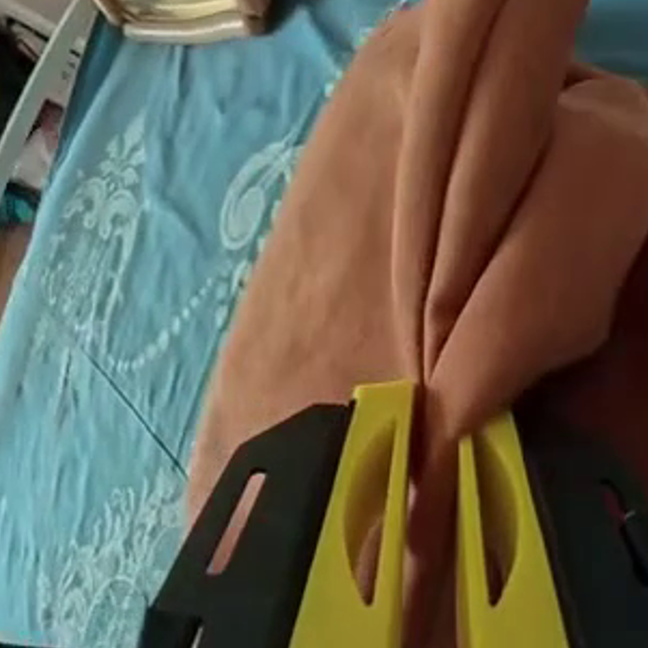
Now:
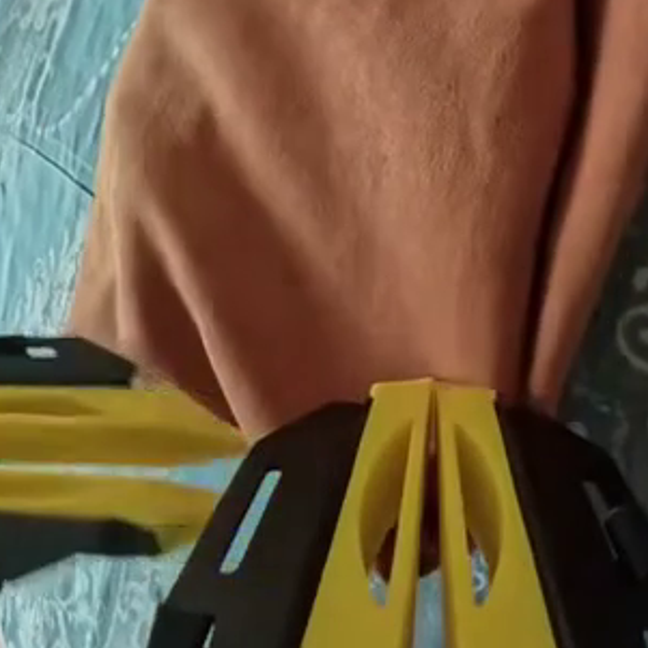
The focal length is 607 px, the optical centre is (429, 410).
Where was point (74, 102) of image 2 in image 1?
[146, 347]
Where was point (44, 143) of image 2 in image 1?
[117, 376]
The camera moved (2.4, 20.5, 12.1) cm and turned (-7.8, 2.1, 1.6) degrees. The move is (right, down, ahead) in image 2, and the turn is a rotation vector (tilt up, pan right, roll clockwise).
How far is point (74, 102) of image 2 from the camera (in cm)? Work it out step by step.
In image 1: (146, 347)
Lens distortion: too large to triangulate
Estimated depth: about 62.8 cm
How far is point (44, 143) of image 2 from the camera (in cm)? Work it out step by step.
In image 1: (117, 376)
Lens distortion: too large to triangulate
Estimated depth: about 66.4 cm
